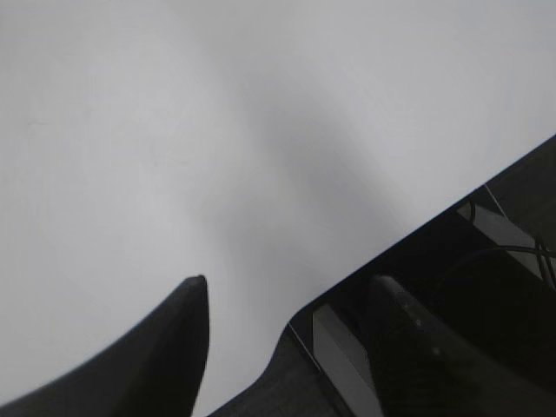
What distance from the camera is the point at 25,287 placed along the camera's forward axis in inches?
11.44

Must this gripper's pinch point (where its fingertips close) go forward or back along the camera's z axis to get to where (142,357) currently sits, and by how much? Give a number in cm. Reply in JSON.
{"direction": "back", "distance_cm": 4.2}

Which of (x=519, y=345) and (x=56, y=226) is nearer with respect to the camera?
(x=56, y=226)

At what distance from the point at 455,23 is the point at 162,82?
20.3cm

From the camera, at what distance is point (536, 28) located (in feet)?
0.975

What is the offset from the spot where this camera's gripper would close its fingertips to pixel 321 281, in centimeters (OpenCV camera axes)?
(2.9, 3.1, 18.1)

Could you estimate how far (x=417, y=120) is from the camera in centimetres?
29.8

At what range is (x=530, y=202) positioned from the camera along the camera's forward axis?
1.007m

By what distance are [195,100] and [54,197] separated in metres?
0.114

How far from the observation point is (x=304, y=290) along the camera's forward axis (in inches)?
11.86

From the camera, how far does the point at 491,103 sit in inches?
11.78

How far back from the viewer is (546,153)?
99.9 centimetres

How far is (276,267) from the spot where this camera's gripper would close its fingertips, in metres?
0.180

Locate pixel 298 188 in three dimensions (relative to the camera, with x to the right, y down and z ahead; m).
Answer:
(0.014, -0.003, 0.296)

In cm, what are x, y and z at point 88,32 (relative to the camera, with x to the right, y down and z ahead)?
(-12.5, -10.5, 28.3)

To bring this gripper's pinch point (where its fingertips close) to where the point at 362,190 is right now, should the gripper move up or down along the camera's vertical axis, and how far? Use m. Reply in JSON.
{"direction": "up", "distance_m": 0.033}

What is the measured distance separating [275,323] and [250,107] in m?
0.152

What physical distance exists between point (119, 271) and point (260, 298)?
98mm

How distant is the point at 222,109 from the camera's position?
11.44 inches

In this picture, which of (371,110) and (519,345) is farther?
(519,345)

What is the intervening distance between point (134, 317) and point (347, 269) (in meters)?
0.152

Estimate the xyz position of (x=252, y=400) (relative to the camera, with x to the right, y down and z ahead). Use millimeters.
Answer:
(-62, 499, 1037)

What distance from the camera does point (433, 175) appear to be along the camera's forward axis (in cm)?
30.1

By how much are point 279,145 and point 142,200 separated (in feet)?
0.331

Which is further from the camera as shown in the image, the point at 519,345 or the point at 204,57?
the point at 519,345
